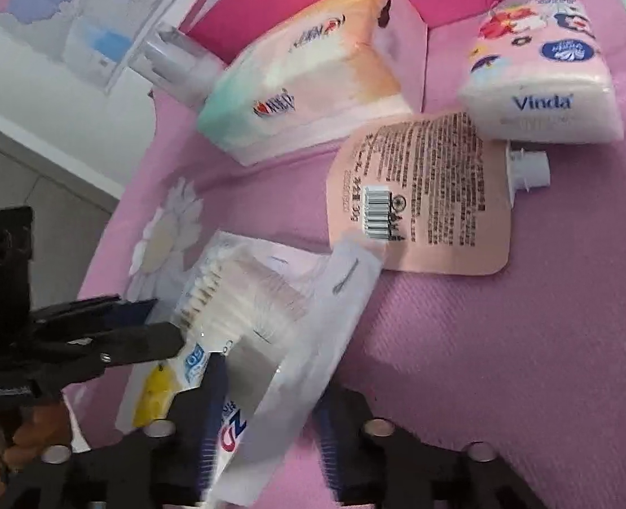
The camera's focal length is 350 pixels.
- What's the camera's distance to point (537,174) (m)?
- About 0.099 metres.
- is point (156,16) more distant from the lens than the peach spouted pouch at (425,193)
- Yep
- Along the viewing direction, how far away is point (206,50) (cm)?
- It's about 20.9 centimetres away.
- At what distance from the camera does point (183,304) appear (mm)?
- 174 millimetres.
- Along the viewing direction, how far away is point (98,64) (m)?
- I'd say 0.583 metres.
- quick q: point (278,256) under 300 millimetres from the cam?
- Yep
